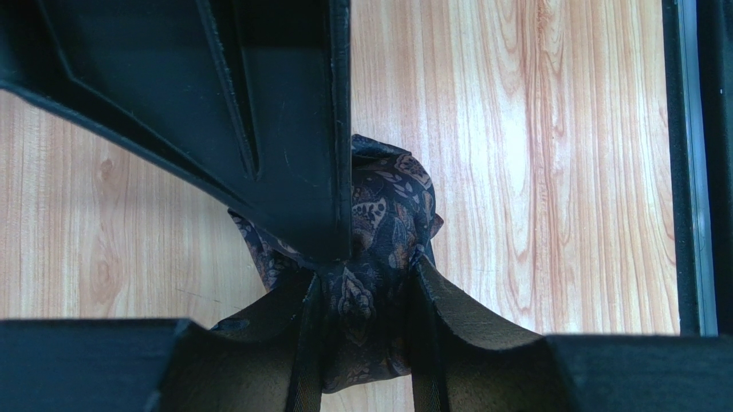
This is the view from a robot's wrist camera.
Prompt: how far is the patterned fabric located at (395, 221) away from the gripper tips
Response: Around 34 millimetres, I'd say.

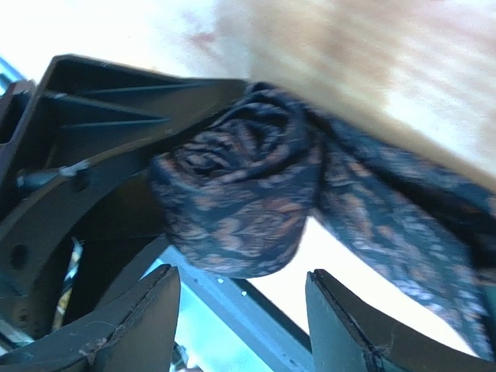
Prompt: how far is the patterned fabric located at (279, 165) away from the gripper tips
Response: Around 43 millimetres, I'd say.

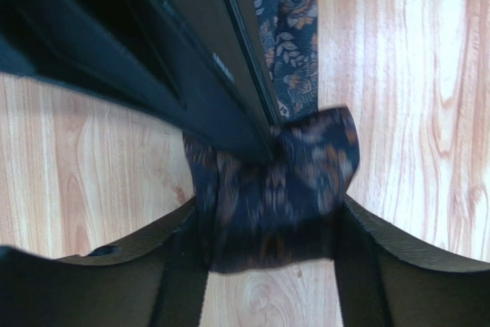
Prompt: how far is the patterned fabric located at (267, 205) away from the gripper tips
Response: Around 35 millimetres, I'd say.

